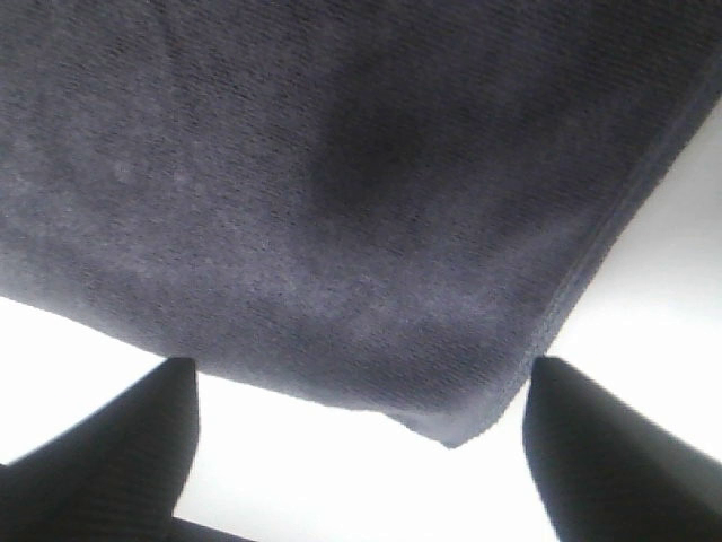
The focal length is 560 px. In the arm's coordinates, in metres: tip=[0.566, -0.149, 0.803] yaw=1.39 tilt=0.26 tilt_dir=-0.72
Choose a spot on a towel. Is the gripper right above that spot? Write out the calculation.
Towel: pixel (340, 203)
Where the gripper would land: (384, 254)
Offset right in the image ≈ -0.013 m
Offset up in the image ≈ 0.016 m
Image right, in the arm's axes = (cos(yaw), sin(yaw)) = (cos(1.39), sin(1.39)) = (0.180, 0.984)
Image up, in the arm's axes = (-sin(yaw), cos(yaw)) = (-0.984, 0.180)
Move = offset right · image right + offset up · image up = -0.013 · (0.180, 0.984) + 0.016 · (-0.984, 0.180) = (-0.018, -0.010) m
Target = tip + move = (0.566, -0.149) + (-0.018, -0.010) = (0.548, -0.159) m
Length of the move = √((-0.018)² + (-0.010)²) = 0.021 m
Lined up (within 0.02 m)? 0.021 ≥ 0.02, so no
